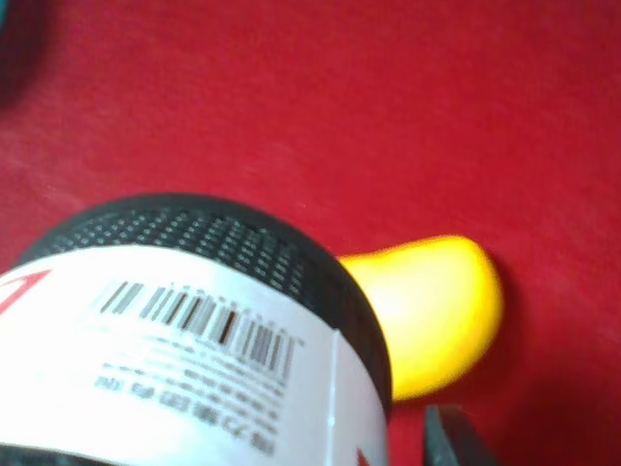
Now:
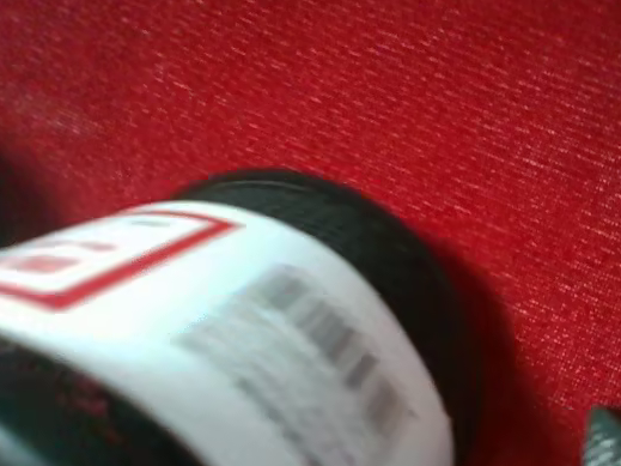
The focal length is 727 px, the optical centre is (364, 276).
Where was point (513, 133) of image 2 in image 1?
out of view
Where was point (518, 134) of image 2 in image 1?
out of view
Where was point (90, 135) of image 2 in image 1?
out of view
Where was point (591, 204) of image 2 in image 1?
out of view
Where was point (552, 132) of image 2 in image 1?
out of view
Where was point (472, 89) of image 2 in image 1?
out of view
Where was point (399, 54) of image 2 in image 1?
out of view
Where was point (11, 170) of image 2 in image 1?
out of view
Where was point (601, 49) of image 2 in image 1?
out of view
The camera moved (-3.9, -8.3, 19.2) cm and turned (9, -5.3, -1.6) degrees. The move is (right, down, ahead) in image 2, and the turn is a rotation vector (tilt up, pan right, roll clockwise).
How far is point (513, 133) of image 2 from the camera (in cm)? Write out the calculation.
In image 1: out of view, so can't triangulate
Depth by eye ≈ 15.3 cm
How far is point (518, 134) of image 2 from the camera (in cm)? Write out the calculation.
In image 1: out of view, so can't triangulate
Depth by eye ≈ 15.2 cm
